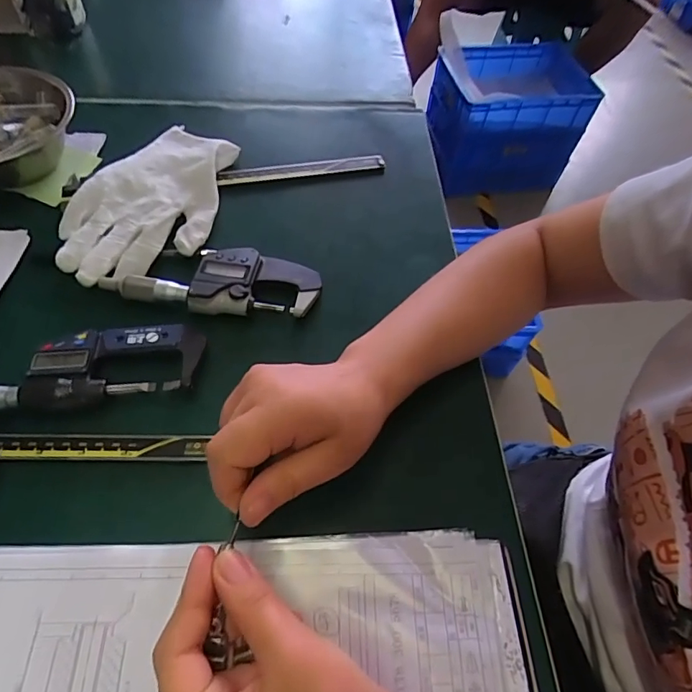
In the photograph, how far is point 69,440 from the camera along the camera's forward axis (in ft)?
1.01

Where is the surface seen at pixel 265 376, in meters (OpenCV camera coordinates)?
(-0.042, 0.016, 0.258)

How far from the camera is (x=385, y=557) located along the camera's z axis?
0.879 ft

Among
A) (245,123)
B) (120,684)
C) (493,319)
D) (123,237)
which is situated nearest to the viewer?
(120,684)

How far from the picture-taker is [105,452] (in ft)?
1.00

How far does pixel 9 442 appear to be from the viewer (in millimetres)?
305

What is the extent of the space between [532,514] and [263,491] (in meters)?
0.26

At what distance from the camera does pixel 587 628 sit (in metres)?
0.34

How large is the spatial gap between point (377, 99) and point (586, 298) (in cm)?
31.7

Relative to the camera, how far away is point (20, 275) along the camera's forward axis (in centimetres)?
37.0

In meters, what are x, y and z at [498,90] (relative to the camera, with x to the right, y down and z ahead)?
(0.404, -0.678, 1.310)

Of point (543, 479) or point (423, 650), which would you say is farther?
point (543, 479)

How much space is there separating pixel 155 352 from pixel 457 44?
142.0cm

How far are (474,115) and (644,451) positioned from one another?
3.906 ft

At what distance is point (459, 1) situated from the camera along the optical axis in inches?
57.72

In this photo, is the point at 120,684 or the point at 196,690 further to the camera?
the point at 120,684

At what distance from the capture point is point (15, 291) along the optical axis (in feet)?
1.20

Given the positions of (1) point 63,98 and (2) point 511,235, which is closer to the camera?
(2) point 511,235

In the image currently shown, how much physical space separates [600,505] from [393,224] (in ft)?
0.90

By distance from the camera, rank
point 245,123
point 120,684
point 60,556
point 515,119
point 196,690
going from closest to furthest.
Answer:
point 196,690 < point 120,684 < point 60,556 < point 245,123 < point 515,119

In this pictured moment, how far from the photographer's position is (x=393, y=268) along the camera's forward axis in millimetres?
408

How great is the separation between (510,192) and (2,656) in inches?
59.27

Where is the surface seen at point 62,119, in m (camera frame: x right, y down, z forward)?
(-0.243, -0.194, 0.424)
